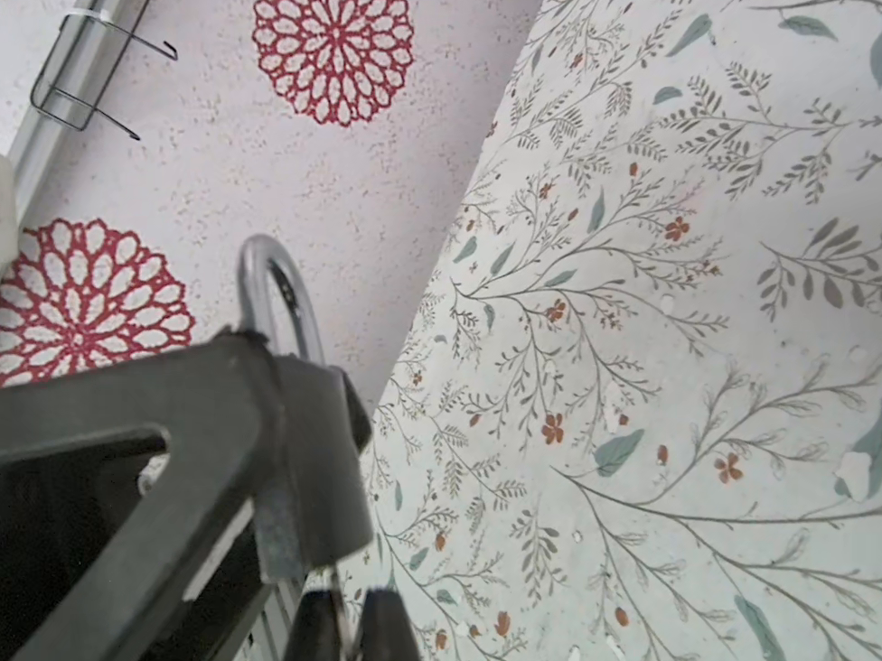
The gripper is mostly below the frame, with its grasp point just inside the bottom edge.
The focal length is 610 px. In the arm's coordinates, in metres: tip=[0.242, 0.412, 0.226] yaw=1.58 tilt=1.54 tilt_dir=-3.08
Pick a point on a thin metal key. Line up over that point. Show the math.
Thin metal key: at (348, 655)
Going straight down, the gripper lands at: (346, 627)
Error right in the picture ≈ 0.010 m
Error up in the picture ≈ -0.010 m
Picture right, in the arm's axes = (cos(yaw), sin(yaw)) = (cos(1.58), sin(1.58)) = (-0.009, 1.000)
Picture up, in the arm's axes = (-sin(yaw), cos(yaw)) = (-1.000, -0.009)
Move = error right · picture right + error up · picture up = 0.010 · (-0.009, 1.000) + (-0.010) · (-1.000, -0.009) = (0.010, 0.010) m
Goal = tip + move = (0.242, 0.412) + (0.010, 0.010) = (0.252, 0.422) m
Distance to move = √(0.010² + 0.010²) = 0.014 m
Lined up already (within 0.02 m)? 0.014 < 0.02, so yes
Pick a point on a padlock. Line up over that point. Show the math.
Padlock: at (316, 456)
Going straight down, the gripper lands at: (346, 627)
Error right in the picture ≈ 0.020 m (measured parallel to the ground, though from here the point appears left of the landing spot)
Error up in the picture ≈ 0.010 m
Picture right, in the arm's axes = (cos(yaw), sin(yaw)) = (cos(1.58), sin(1.58)) = (-0.009, 1.000)
Picture up, in the arm's axes = (-sin(yaw), cos(yaw)) = (-1.000, -0.009)
Move = error right · picture right + error up · picture up = 0.020 · (-0.009, 1.000) + 0.010 · (-1.000, -0.009) = (-0.010, 0.020) m
Goal = tip + move = (0.242, 0.412) + (-0.010, 0.020) = (0.232, 0.432) m
Distance to move = √((-0.010)² + 0.020²) = 0.022 m
Lined up already (within 0.02 m)? 0.022 ≥ 0.02, so no
